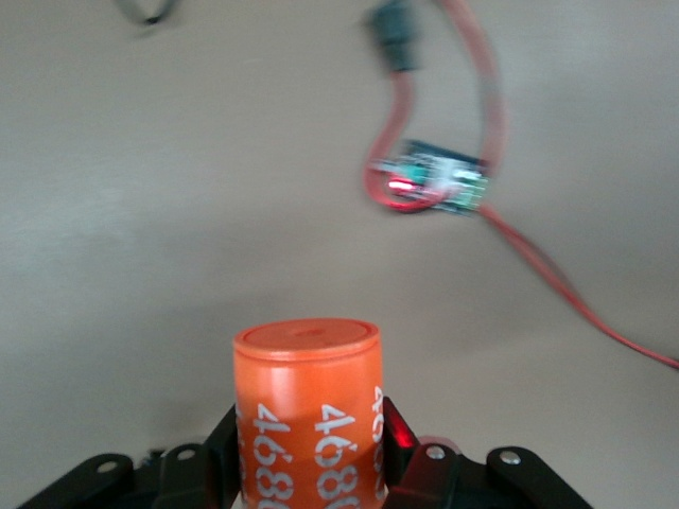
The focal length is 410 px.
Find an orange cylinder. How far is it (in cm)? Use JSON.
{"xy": [308, 375], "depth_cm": 10.9}
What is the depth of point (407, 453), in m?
0.115
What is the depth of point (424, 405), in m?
0.293
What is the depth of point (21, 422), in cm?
29.0
